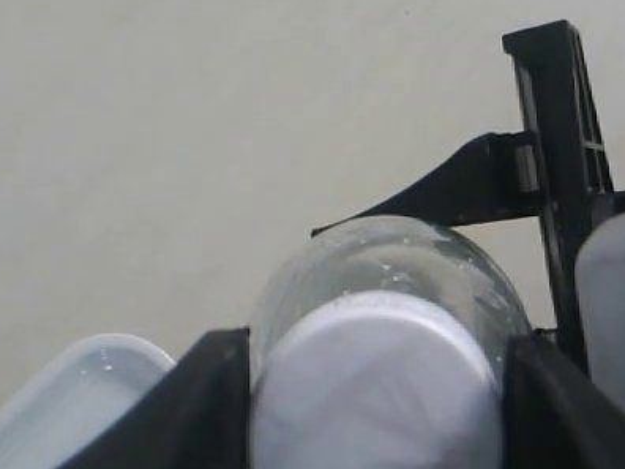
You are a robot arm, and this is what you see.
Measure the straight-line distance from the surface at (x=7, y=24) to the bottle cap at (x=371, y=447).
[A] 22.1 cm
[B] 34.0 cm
B
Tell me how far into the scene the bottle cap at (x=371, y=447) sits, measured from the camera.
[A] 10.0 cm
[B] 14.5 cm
A
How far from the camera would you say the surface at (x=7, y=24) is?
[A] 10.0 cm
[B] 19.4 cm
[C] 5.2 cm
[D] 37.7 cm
D
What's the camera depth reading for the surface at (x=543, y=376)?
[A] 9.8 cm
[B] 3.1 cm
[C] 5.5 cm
A
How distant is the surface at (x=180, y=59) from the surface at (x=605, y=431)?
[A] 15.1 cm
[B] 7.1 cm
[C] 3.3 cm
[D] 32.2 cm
D
